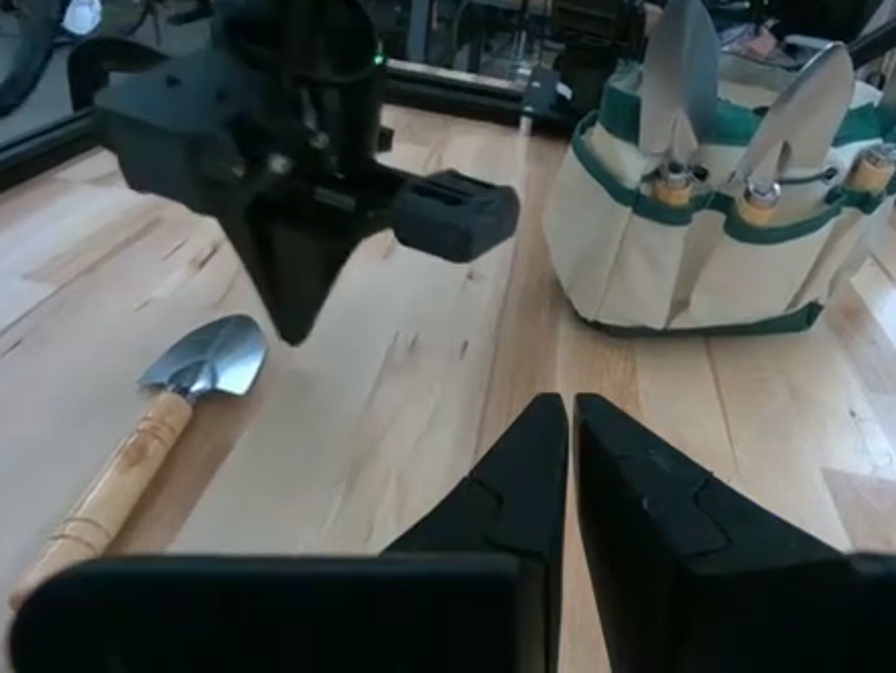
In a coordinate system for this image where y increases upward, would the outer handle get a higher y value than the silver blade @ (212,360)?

no

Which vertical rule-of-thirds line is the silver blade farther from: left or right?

right

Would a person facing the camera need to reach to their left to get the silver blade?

no

